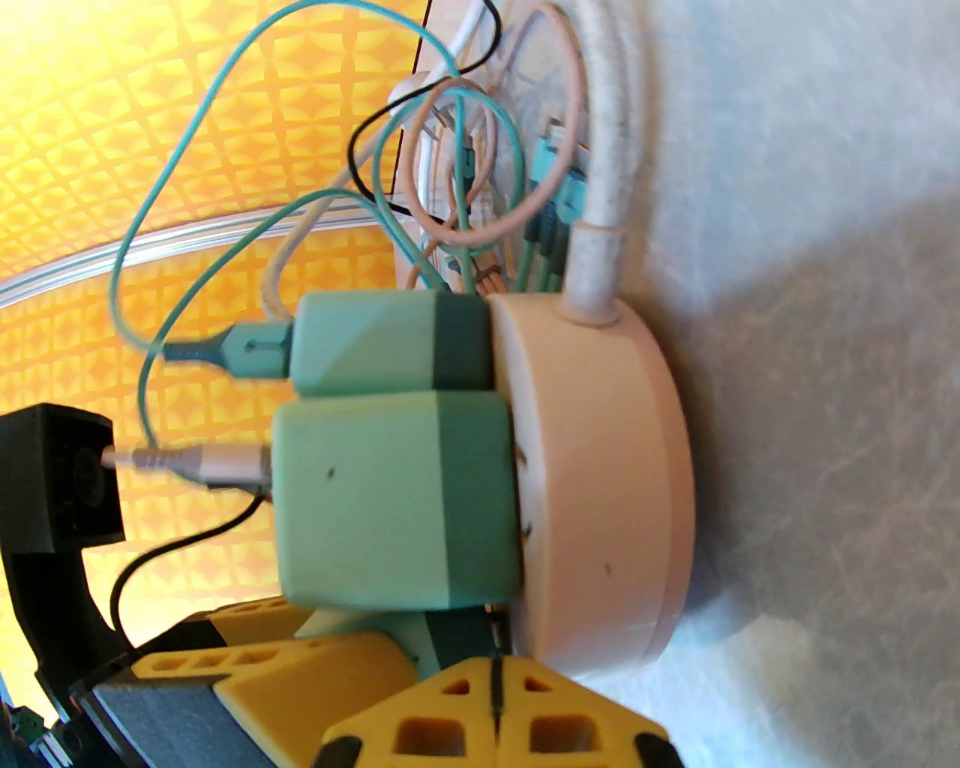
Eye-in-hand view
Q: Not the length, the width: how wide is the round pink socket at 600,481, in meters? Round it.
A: Best guess: 0.03m.
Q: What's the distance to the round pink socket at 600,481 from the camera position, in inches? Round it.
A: Approximately 3in.
